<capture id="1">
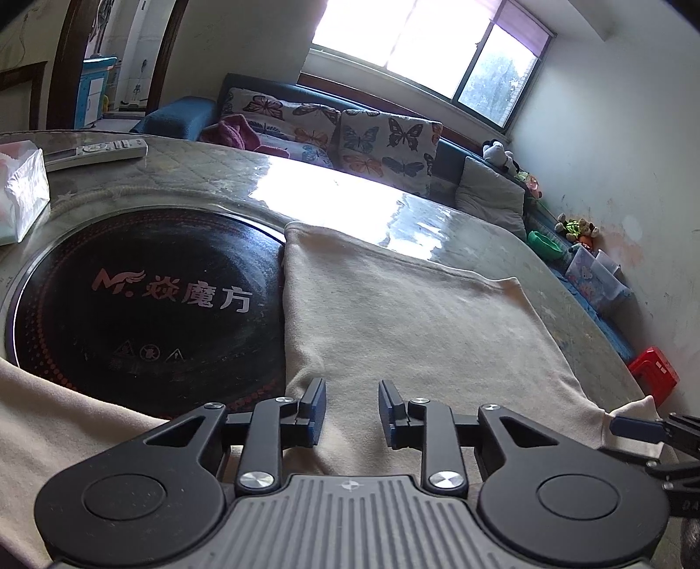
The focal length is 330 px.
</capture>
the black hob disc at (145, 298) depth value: 0.17 m
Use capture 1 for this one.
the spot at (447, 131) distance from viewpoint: 2.21 m
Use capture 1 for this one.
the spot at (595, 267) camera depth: 1.55 m
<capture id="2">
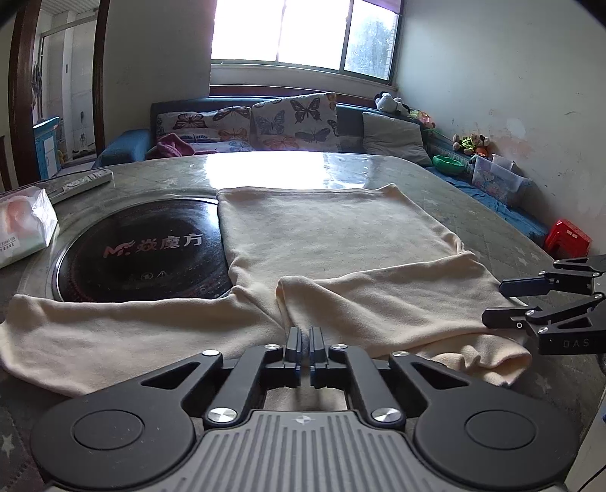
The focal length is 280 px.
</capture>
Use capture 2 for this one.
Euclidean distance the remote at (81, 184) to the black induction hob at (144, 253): 0.26 m
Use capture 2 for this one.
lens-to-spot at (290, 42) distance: 2.09 m
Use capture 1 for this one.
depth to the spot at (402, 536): 0.04 m
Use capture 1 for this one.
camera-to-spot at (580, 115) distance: 1.78 m
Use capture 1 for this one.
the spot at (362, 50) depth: 1.96 m
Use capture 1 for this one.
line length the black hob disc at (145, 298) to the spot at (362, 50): 2.71 m
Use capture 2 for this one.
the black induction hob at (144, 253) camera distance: 0.25 m
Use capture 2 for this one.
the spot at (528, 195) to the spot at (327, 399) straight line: 2.27 m
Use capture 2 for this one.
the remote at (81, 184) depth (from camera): 0.34 m
